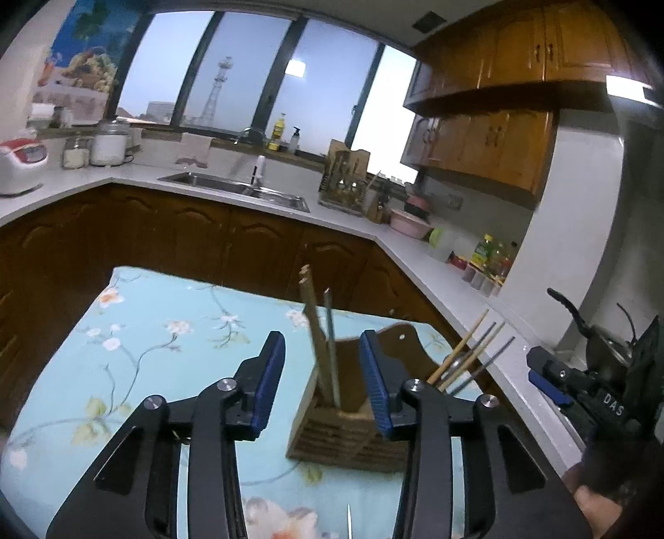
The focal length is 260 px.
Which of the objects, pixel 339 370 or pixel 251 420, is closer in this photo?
pixel 251 420

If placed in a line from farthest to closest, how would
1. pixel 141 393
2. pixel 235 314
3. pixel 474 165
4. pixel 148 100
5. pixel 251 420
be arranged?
pixel 148 100
pixel 474 165
pixel 235 314
pixel 141 393
pixel 251 420

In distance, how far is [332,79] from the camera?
4.338ft

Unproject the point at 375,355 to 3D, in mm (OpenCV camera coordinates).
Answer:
(23, 34, 99)

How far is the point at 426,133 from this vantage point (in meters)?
1.364

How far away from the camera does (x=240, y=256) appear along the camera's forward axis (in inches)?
45.91

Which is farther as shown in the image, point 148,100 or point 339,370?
point 148,100

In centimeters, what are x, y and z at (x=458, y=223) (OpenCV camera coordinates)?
(81.2, -28.6, 132.6)

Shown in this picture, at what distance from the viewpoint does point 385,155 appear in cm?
157.1

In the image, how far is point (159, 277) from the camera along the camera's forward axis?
0.456 meters

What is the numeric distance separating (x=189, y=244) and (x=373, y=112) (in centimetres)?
139.7

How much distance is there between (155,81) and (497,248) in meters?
2.408

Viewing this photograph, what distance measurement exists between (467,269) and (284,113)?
137.7cm

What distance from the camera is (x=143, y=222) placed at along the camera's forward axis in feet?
3.348

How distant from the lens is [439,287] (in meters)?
0.815

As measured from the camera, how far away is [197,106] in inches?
51.02

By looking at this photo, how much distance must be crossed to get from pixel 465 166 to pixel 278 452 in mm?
1280

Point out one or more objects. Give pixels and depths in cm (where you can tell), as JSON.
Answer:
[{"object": "knife rack", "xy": [344, 182], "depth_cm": 146.8}, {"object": "white L-shaped counter", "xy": [415, 257]}, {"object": "wooden utensil holder", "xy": [353, 431], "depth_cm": 20.7}, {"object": "sink", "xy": [236, 189]}, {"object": "floral blue tablecloth", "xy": [157, 339], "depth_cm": 32.5}]
